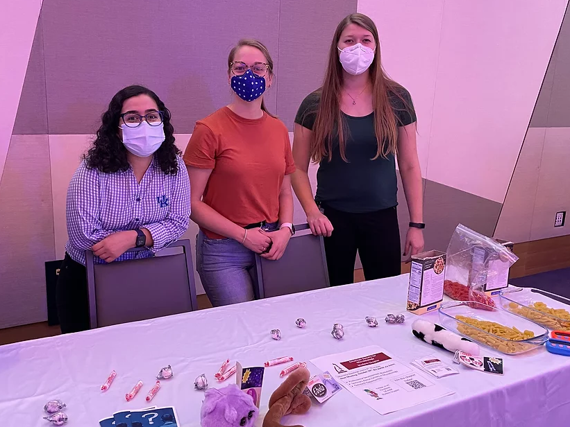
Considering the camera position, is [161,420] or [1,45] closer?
[161,420]

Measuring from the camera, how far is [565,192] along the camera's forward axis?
177 inches

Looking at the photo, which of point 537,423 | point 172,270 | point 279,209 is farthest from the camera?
point 279,209

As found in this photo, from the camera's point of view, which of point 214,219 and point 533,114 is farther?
point 533,114

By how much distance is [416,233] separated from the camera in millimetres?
2279

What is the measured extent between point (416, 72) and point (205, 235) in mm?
2215

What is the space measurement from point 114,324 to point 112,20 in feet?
5.05

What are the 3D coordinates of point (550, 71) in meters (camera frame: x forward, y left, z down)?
(4.14, -2.07, -1.11)

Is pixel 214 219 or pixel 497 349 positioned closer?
pixel 497 349

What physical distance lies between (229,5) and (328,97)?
1006 mm

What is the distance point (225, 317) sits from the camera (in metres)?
1.55

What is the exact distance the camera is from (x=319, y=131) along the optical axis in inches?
83.8

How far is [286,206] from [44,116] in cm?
128

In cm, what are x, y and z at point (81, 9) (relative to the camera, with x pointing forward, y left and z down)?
(238, 96, -96)

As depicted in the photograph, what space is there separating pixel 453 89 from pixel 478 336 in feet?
8.68

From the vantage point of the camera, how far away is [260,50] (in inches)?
75.4

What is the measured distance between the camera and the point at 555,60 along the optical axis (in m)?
4.14

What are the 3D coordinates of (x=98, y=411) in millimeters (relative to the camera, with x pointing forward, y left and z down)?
(1047, 388, 413)

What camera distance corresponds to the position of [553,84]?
4.17 m

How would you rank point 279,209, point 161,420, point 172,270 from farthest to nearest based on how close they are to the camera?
1. point 279,209
2. point 172,270
3. point 161,420

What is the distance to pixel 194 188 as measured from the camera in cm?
189

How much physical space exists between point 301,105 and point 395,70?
1.44 m

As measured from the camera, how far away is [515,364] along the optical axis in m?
1.33
